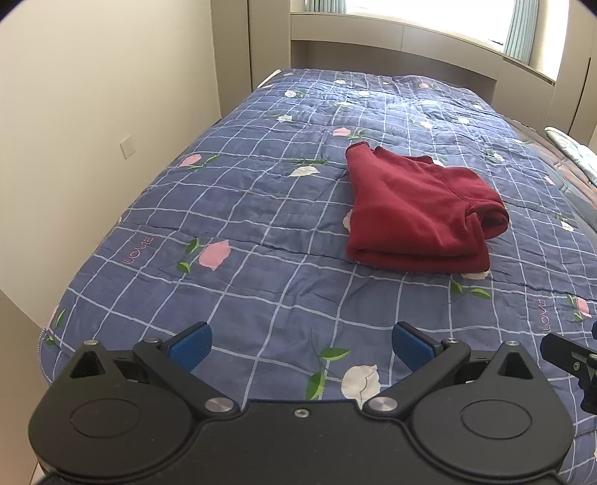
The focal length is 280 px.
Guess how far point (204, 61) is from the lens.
approx. 143.3 cm
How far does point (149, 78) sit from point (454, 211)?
approx. 149.6 cm
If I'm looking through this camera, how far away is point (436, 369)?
approx. 7.5 cm
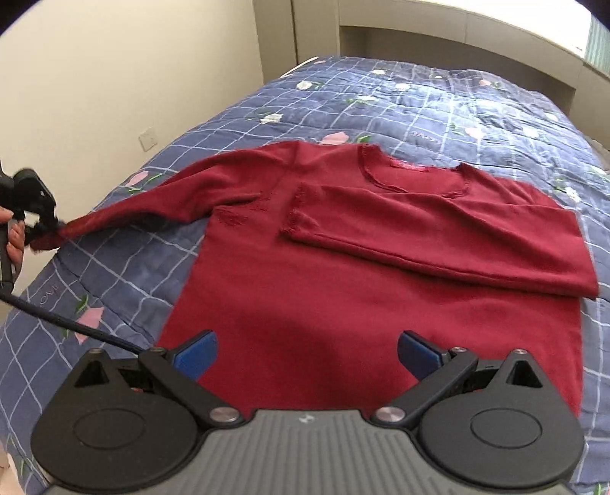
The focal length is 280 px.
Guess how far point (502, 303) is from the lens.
approx. 21.2 cm
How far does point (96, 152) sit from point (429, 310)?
approx. 126.5 cm
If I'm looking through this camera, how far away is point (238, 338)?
approx. 22.0 cm
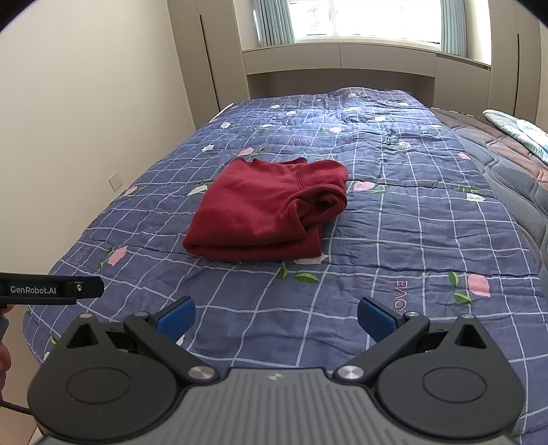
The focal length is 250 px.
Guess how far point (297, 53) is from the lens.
approx. 140.0 cm
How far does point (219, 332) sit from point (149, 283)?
approx. 15.1 cm
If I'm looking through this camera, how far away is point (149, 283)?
approx. 35.1 cm
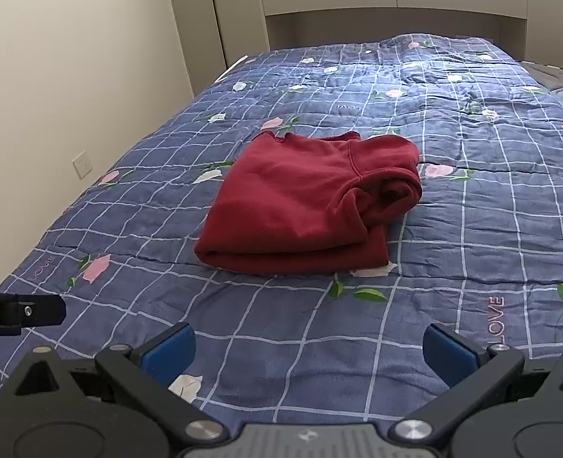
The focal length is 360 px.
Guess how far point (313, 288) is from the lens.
approx. 35.2 cm
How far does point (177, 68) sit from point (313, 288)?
approx. 195.5 cm
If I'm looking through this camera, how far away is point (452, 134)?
approx. 53.8 cm
